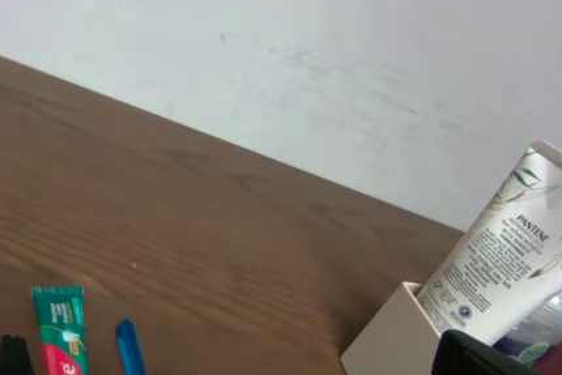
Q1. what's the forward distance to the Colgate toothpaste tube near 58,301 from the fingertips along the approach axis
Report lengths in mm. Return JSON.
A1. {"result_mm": 155}

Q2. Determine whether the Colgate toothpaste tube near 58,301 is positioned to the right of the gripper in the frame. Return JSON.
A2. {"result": false}

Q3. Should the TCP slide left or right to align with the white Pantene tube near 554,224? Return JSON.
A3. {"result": "right"}

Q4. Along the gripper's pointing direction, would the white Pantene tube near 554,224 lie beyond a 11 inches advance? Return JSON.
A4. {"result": false}

